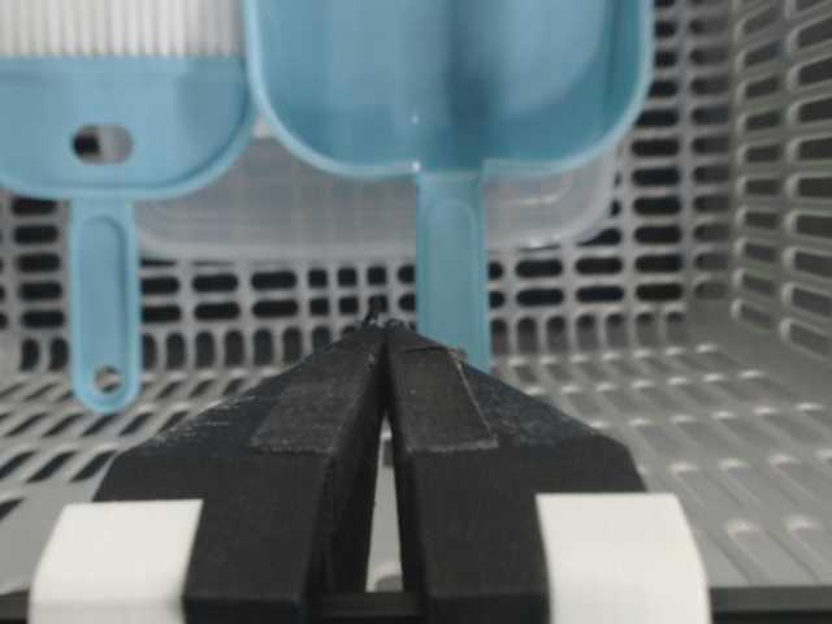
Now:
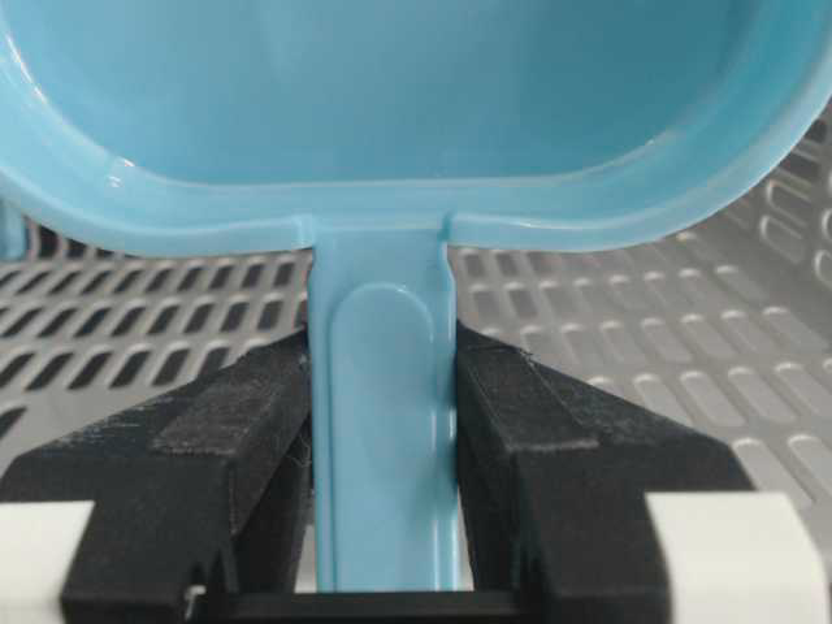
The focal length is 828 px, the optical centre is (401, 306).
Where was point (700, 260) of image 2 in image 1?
[720, 366]
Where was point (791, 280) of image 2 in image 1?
[815, 375]
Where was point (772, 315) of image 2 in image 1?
[800, 409]
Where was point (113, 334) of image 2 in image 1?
[127, 431]
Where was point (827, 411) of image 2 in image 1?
out of view
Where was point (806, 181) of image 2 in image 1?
[819, 276]
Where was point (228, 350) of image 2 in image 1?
hidden
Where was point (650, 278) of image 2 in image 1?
[672, 382]
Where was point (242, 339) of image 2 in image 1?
hidden
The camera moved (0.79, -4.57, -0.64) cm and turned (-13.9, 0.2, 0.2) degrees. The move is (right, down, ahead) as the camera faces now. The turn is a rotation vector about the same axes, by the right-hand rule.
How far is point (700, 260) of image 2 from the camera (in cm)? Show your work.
Same point in image 1: (720, 366)
Lens distortion: small
Corrected for the turn = (720, 366) rotated by (13.9, -0.2, -0.2) degrees = (720, 163)
Shift in y = 163 - 260 = -97 px
Pixels from centre = 163 - 306 = -143 px
Depth = (focal length * move down - pixels from centre * move ahead) / shift = (828 * (-4.57) - (-143) * (-0.64)) / (-97) = (-3783.96 - 91.52) / (-97) = -3875.48 / (-97) = 40.0 cm
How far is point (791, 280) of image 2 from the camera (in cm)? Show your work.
Same point in image 1: (815, 375)
Lens distortion: small
Corrected for the turn = (815, 375) rotated by (13.9, -0.2, -0.2) degrees = (815, 171)
Shift in y = 171 - 280 = -109 px
Pixels from centre = 171 - 306 = -135 px
Depth = (focal length * move down - pixels from centre * move ahead) / shift = (828 * (-4.57) - (-135) * (-0.64)) / (-109) = (-3783.96 - 86.4) / (-109) = -3870.36 / (-109) = 35.5 cm
